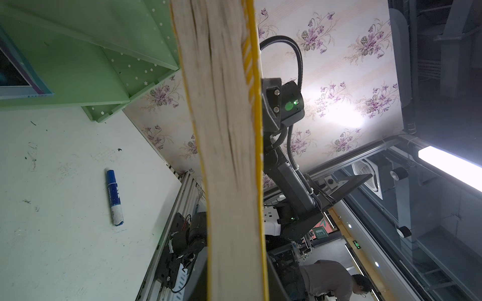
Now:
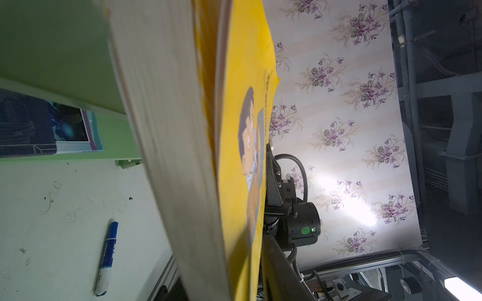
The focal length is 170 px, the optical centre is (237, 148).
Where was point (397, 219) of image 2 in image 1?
[380, 111]
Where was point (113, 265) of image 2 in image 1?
[121, 202]
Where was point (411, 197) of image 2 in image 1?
[395, 85]
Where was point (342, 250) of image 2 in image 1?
[330, 152]
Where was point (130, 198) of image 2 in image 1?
[119, 149]
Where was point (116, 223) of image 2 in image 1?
[112, 171]
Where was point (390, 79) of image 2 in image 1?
out of view
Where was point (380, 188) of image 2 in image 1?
[364, 84]
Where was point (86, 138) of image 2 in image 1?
[25, 82]
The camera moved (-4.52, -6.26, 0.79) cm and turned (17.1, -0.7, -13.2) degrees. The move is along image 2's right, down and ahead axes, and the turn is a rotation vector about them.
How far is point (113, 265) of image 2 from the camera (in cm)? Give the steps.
In image 1: (121, 202)
Lens distortion: small, but non-square pixels can throw off triangulation
Depth ≈ 38.4 cm
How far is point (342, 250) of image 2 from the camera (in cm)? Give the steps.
In image 1: (330, 152)
Lens distortion: small, but non-square pixels can throw off triangulation
Depth ≈ 71.6 cm
